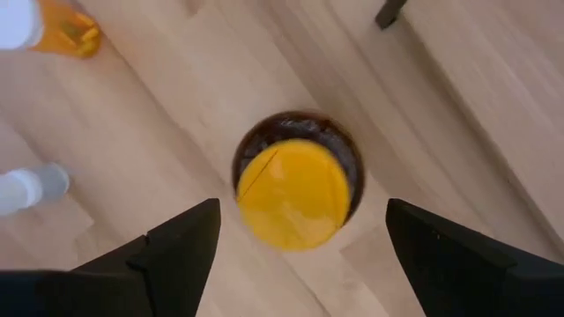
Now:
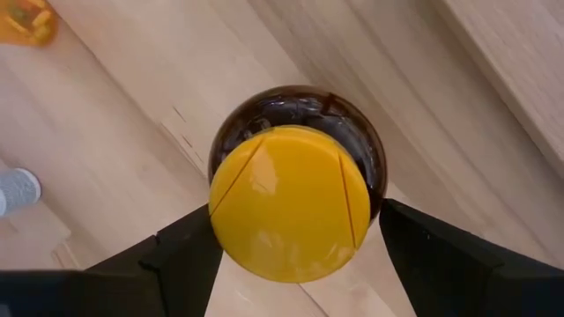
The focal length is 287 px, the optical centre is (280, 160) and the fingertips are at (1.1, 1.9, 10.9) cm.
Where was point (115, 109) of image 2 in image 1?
[146, 115]
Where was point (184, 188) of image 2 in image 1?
[200, 187]
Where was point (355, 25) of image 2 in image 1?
[354, 54]
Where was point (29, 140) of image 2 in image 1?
[63, 138]
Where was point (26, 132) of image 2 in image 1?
[62, 130]
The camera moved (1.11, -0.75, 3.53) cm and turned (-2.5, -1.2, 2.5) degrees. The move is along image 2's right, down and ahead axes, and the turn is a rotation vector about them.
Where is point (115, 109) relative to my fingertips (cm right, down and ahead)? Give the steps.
Match in image 1: (146, 115)
Lens distortion: small
Without the rotation = (146, 115) rotated by (2.5, 1.2, -2.5) degrees = (150, 108)
Parallax in x = 150 - 115 = 35 px
Pixels from centre = 150 - 280 = -130 px
Depth = (focal length * move right - pixels from centre * move ahead) / parallax = (287 * 1.11 - (-130) * 3.53) / 35 = (318.57 - (-458.9)) / 35 = 777.47 / 35 = 22.2 cm
Right of the camera = (x - centre x) * depth / focal length = (115 - 280) * 22.2 / 287 = -12.8 cm
Down from the camera = (y - centre y) * depth / focal length = (109 - 160) * 22.2 / 287 = -3.9 cm
From the fingertips = (right, down, depth) - fingertips = (-12.8, -3.9, 22.2) - (1.1, 1.9, 10.9) = (-13.9, -5.8, 11.3) cm
Between the fingers? no
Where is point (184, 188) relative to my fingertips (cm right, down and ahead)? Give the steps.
Match in image 1: (200, 187)
Lens distortion: small
Without the rotation = (200, 187) rotated by (2.5, 1.2, -2.5) degrees = (208, 178)
Parallax in x = 208 - 184 = 24 px
Pixels from centre = 208 - 280 = -72 px
Depth = (focal length * move right - pixels from centre * move ahead) / parallax = (287 * 1.11 - (-72) * 3.53) / 24 = (318.57 - (-254.16)) / 24 = 572.73 / 24 = 23.9 cm
Right of the camera = (x - centre x) * depth / focal length = (184 - 280) * 23.9 / 287 = -8.0 cm
Down from the camera = (y - centre y) * depth / focal length = (188 - 160) * 23.9 / 287 = 2.3 cm
From the fingertips = (right, down, depth) - fingertips = (-8.0, 2.3, 23.9) - (1.1, 1.9, 10.9) = (-9.1, 0.4, 13.0) cm
Between the fingers? no
